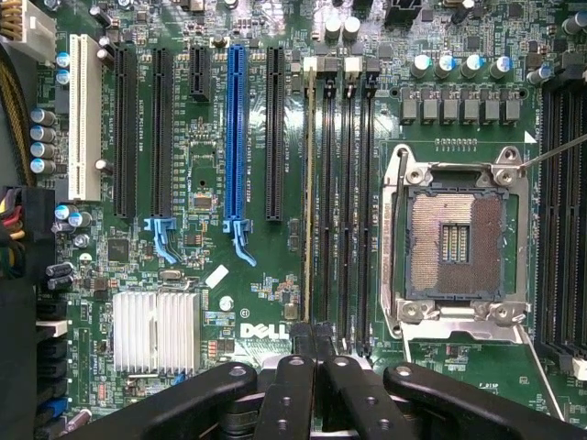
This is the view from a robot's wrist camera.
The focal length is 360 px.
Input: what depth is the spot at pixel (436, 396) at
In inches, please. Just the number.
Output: 3.6
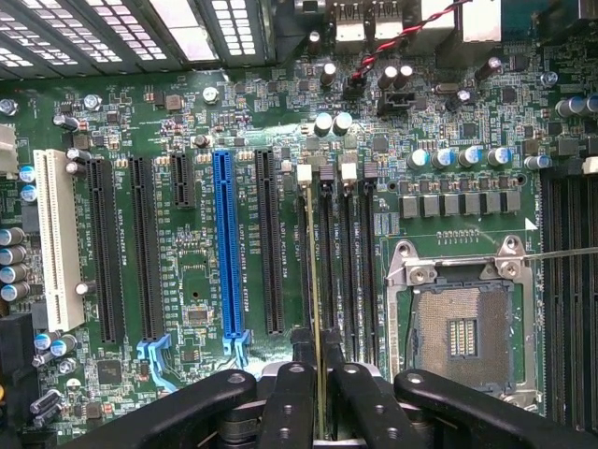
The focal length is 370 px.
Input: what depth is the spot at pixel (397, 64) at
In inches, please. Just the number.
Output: 7.2
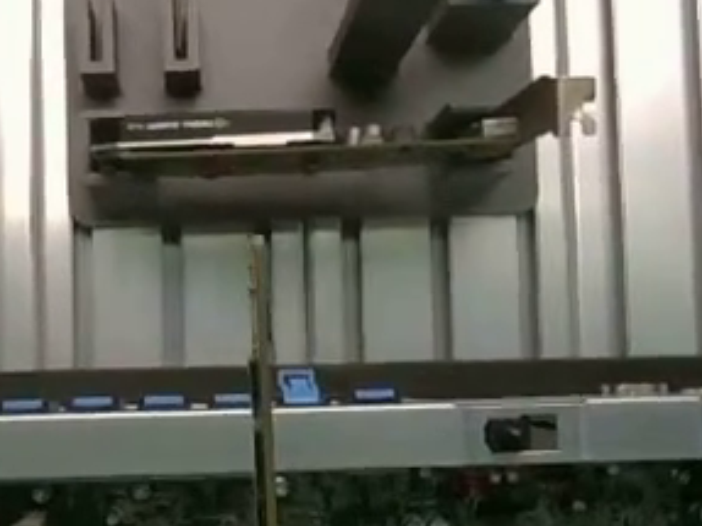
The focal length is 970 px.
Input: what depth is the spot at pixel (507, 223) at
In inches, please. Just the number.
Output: 17.7
